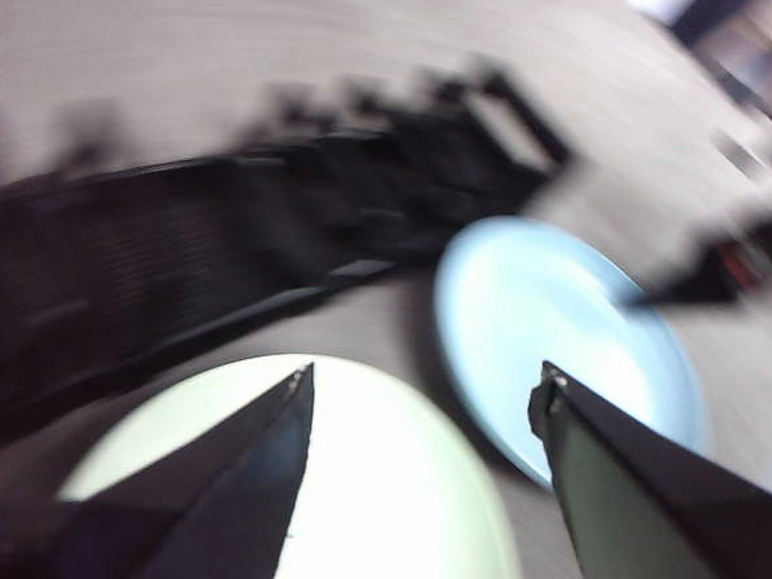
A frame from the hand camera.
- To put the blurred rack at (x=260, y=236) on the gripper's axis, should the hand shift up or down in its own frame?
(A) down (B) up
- (A)
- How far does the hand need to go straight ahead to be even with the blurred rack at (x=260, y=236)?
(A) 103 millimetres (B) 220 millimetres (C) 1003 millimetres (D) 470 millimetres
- (B)
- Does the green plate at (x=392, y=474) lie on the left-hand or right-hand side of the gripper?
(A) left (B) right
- (A)
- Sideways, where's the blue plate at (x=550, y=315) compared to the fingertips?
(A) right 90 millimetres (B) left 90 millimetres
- (A)
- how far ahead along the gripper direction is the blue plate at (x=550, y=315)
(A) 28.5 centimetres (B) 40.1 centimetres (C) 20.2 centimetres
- (A)
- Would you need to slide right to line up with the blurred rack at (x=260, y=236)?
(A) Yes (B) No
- (B)
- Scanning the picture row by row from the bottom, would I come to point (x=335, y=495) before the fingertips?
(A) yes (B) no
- (A)
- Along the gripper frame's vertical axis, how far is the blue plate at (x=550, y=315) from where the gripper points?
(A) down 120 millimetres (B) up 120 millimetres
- (A)
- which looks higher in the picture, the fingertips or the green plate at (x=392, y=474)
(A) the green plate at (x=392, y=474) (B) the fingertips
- (B)
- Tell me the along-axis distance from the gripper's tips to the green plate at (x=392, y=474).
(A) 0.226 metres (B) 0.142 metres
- (B)
